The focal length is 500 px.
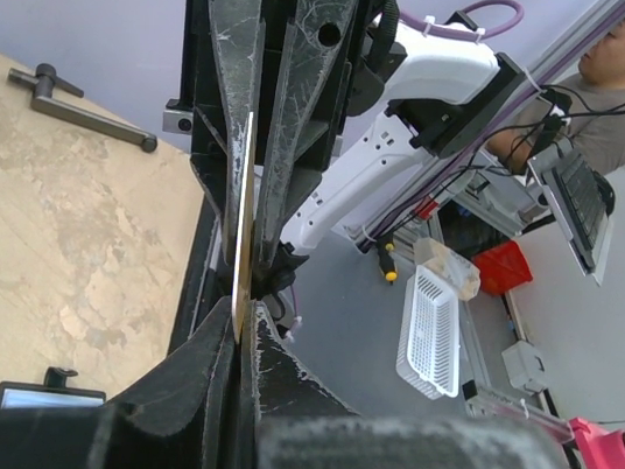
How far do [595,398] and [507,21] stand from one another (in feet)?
7.539

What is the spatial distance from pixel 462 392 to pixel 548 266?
7.814ft

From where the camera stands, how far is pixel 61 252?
58.7cm

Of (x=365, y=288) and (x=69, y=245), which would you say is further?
(x=365, y=288)

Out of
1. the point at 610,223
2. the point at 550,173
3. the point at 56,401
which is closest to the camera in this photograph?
the point at 56,401

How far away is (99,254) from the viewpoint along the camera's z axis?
0.621 metres

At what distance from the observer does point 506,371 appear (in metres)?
2.780

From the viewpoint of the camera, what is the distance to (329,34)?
17.3 cm

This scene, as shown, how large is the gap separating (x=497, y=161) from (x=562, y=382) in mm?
2134

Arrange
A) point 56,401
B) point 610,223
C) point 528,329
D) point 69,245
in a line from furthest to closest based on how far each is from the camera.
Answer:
1. point 528,329
2. point 610,223
3. point 69,245
4. point 56,401

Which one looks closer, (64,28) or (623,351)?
(64,28)

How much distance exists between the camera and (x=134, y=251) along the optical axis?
65.9 cm

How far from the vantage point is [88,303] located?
56.9 cm

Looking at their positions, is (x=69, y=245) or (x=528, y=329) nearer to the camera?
(x=69, y=245)

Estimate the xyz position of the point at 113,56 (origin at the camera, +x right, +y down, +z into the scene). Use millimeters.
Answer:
(-316, -283, 765)

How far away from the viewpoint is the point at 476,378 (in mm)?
912

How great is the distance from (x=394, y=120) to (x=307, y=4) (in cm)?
40.2

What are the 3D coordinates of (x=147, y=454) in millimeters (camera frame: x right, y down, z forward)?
(-15, 19, 43)

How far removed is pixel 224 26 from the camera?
164 mm

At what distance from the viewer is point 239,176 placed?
0.505 ft

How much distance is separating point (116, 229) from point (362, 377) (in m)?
0.424

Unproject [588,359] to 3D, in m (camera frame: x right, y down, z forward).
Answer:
(1.355, 0.618, 2.592)

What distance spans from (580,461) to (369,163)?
76.7 centimetres
